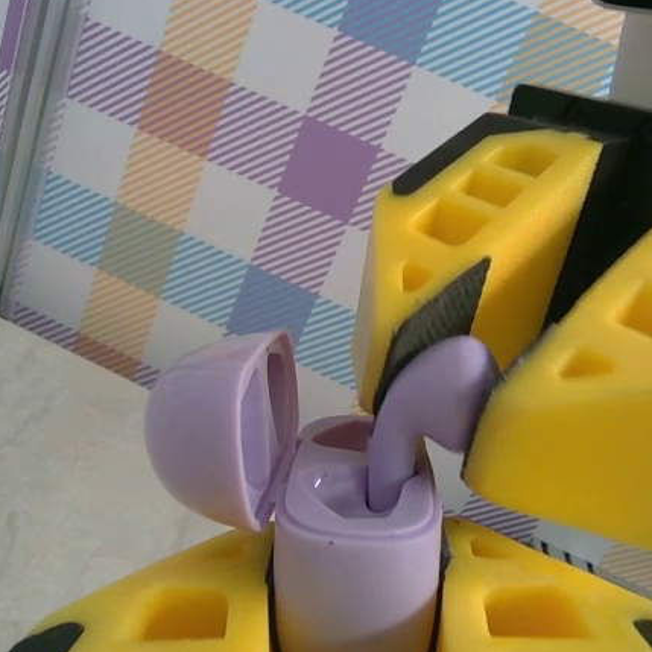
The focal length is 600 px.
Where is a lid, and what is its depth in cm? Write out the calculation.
Pixel: (224, 408)
Endpoints: (221, 341), (221, 522)
Apparent span = 522 - 341 = 181 px
Real span ≈ 2.4 cm
Distance from the camera = focal length × real span / apparent span = 600 × 2.4 / 181 = 8.0 cm
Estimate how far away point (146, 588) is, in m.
0.07
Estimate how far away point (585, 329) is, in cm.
7.4
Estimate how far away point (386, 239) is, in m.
0.09
